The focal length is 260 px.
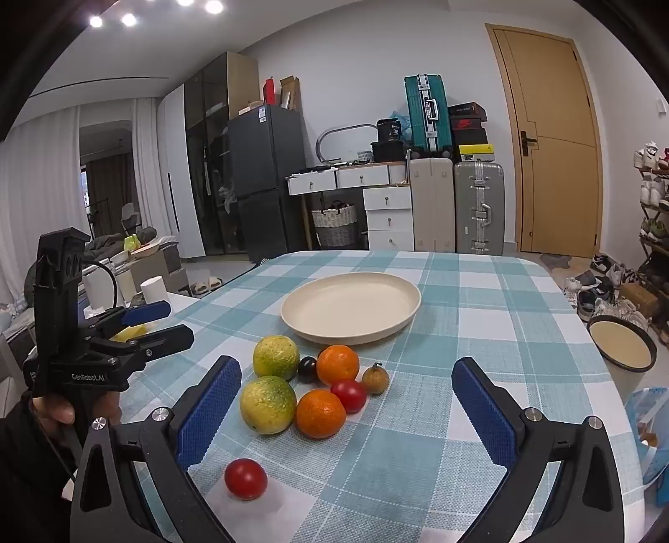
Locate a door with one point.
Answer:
[551,145]

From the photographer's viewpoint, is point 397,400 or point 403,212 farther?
point 403,212

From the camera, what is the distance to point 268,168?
206.1 cm

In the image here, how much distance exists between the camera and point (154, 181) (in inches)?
108.12

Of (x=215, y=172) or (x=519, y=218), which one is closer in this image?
(x=519, y=218)

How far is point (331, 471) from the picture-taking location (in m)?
0.17

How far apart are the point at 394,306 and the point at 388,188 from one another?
165.7 cm

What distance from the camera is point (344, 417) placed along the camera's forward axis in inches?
7.73

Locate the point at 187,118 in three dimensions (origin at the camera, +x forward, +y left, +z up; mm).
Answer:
(2281, 2056, 2193)

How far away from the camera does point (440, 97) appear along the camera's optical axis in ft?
4.70

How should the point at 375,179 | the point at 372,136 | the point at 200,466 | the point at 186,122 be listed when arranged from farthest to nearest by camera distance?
1. the point at 186,122
2. the point at 372,136
3. the point at 375,179
4. the point at 200,466

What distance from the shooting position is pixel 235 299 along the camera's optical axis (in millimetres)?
515

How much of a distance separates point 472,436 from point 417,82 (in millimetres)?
2153

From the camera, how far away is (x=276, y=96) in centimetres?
209.1

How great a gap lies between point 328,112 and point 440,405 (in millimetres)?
2614

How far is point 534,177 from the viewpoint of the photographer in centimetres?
170.9

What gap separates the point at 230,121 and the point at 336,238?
1663 millimetres

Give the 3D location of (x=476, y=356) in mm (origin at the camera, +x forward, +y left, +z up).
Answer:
(269, -154, -81)
